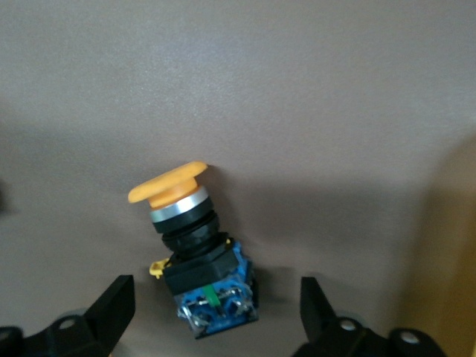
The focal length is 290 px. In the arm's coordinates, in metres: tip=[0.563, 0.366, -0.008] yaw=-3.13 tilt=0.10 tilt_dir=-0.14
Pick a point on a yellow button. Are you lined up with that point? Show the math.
Yellow button: at (195, 253)
Spot straight below the gripper: (220, 284)
Error right in the image ≈ -0.006 m
Error up in the image ≈ 0.031 m
Image right, in the arm's axes = (cos(yaw), sin(yaw)) = (cos(-3.13), sin(-3.13)) = (-1.000, -0.012)
Image up, in the arm's axes = (-sin(yaw), cos(yaw)) = (0.012, -1.000)
Move = error right * image right + error up * image up = -0.006 * (-1.000, -0.012) + 0.031 * (0.012, -1.000) = (0.006, -0.031) m
New position = tip + move = (0.563, 0.366) + (0.006, -0.031) = (0.569, 0.335) m
Distance to move = sqrt(0.006^2 + (-0.031)^2) = 0.032 m
Lined up (within 0.02 m)? 0.032 >= 0.02, so no
